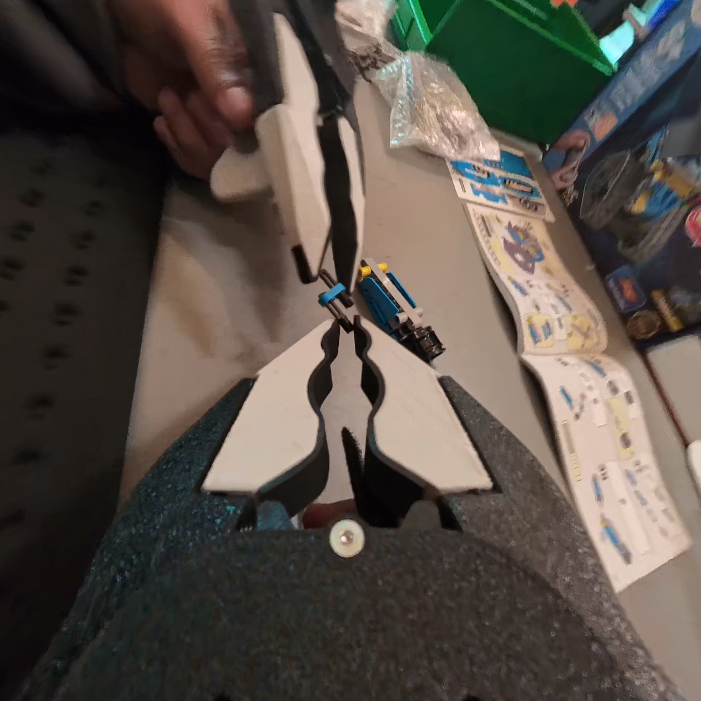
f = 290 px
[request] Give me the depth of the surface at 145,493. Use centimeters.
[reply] 6.3 cm, roughly.
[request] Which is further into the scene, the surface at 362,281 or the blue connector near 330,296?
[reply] The surface at 362,281 is farther.
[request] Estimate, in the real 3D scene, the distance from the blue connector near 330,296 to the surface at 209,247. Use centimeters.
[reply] ~11.2 cm
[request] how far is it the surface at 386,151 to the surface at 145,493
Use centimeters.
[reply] I'd say 36.0 cm.
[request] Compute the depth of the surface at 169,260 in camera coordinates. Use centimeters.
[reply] 18.5 cm.
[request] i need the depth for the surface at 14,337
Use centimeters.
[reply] It's 12.6 cm away.
